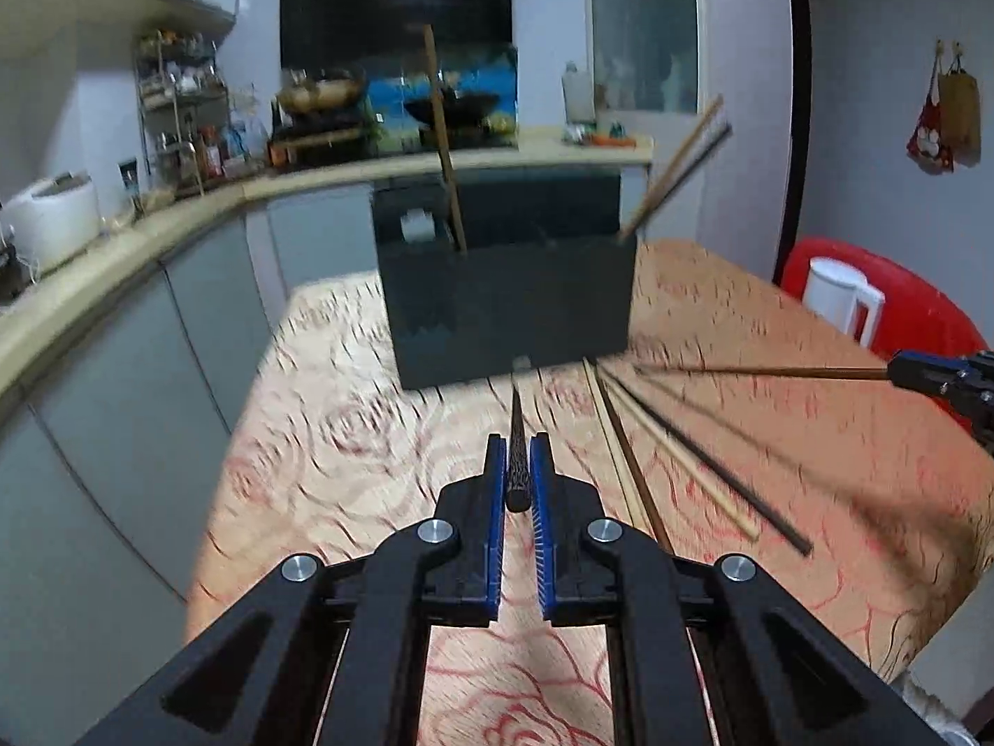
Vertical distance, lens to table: 216 millimeters
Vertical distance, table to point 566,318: 48 millimeters
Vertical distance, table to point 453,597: 144 millimeters
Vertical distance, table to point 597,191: 146 millimeters
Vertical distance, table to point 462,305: 75 millimeters
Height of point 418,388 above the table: 0 millimeters
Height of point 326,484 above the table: 0 millimeters
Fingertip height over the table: 119 millimeters
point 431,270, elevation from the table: 106 millimeters
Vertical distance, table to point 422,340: 49 millimeters
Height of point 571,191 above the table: 146 millimeters
